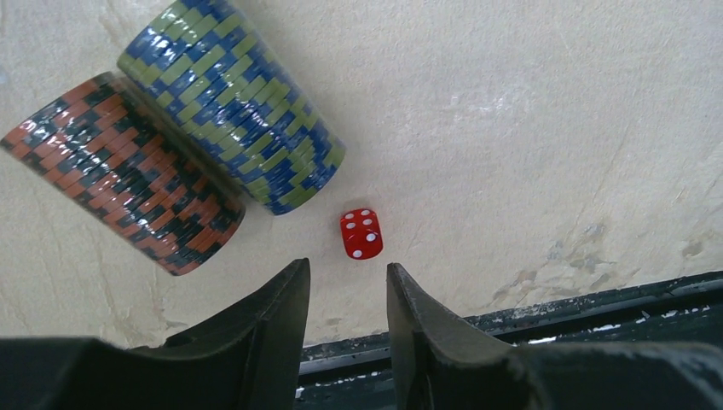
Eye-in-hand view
When you look at this picture and think about how far things are from the camera, which would you say is nearer, the spot at pixel (x=493, y=307) or the loose red die @ (x=361, y=232)? Pretty sure it's the loose red die @ (x=361, y=232).
depth of the spot at pixel (x=391, y=212) Somewhere near 181 mm.
How far is the loose red die @ (x=361, y=232) to the spot at pixel (x=79, y=135)? 106 mm
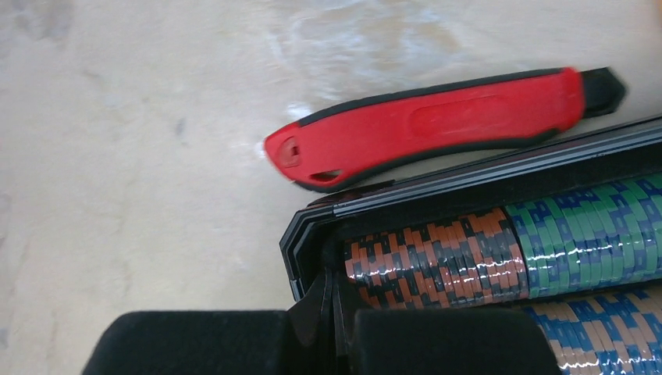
depth of the black rectangular hard case @ (x=476, y=173) Somewhere near 122 mm.
How far is the spot at pixel (x=503, y=80) to the black rectangular hard case @ (x=476, y=173)? 49 mm
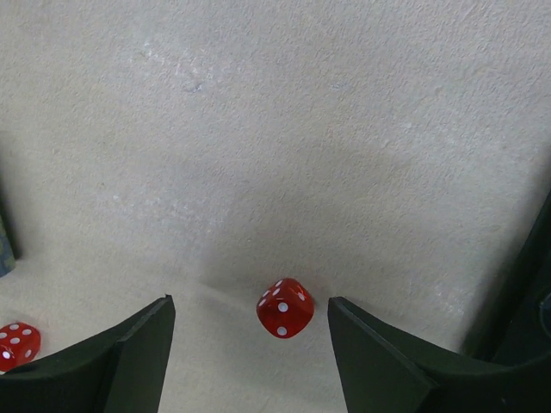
depth of the red die @ (x=286, y=306) Somewhere near 145 mm.
How far is the red die @ (x=286, y=306) to the spot at pixel (x=68, y=378)? 94 mm
